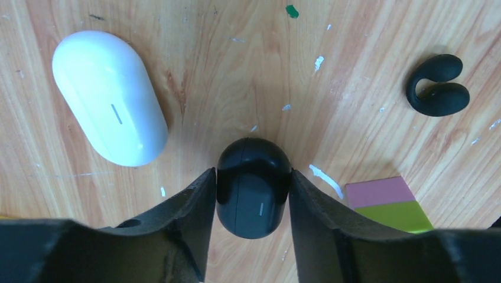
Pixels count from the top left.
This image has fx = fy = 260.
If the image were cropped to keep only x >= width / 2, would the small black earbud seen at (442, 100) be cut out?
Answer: no
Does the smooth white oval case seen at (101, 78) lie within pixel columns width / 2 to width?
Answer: no
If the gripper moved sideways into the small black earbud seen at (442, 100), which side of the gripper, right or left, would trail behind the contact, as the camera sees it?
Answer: left
